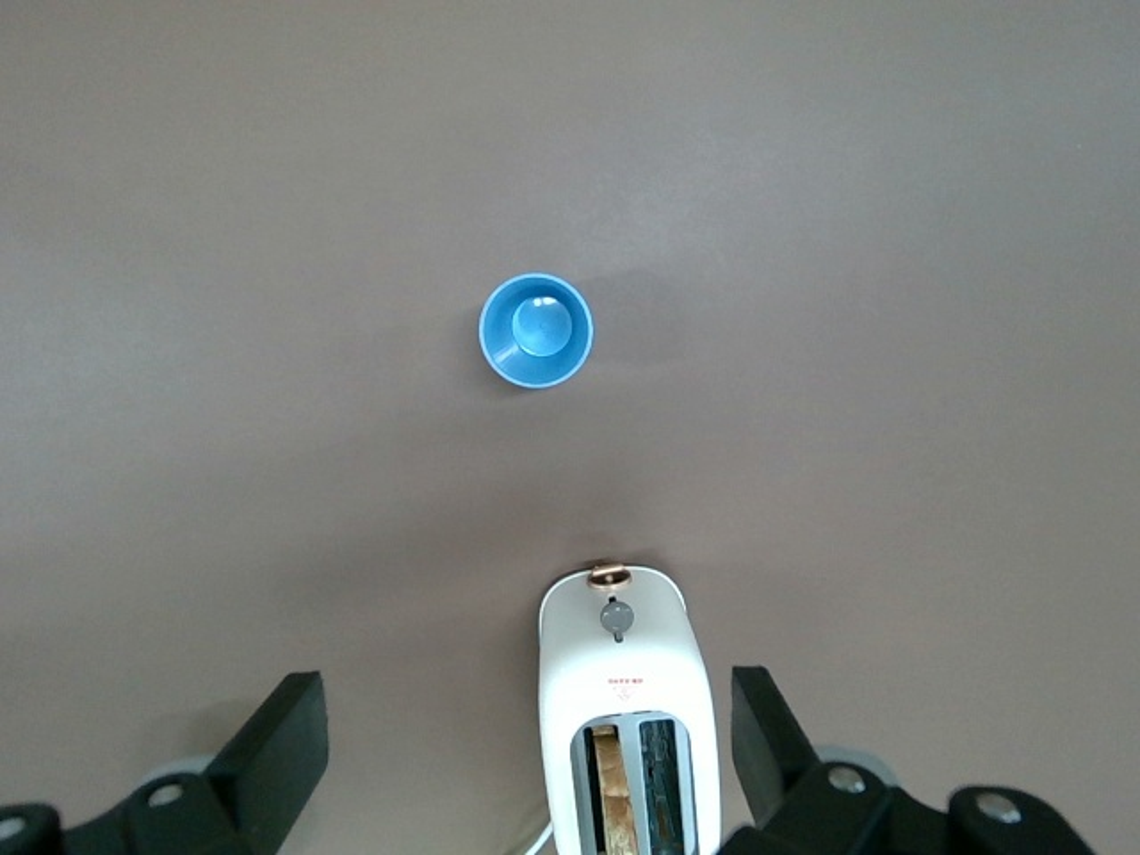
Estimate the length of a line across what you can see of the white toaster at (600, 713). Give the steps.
Actual size ≈ 12.9 cm
Edges: (540, 719), (710, 705)
Size in the image = √((710 - 540)² + (719 - 705)²) = 171 px
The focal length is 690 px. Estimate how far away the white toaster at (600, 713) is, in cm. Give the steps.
Distance from the camera = focal length × actual size / size in the image = 690 × 12.9 / 171 = 52.1 cm
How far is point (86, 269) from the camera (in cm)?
59.6
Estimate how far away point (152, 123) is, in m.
0.57
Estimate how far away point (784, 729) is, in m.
0.12
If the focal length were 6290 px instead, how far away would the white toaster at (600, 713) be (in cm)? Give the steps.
Distance from the camera = focal length × actual size / size in the image = 6290 × 12.9 / 171 = 474.5 cm
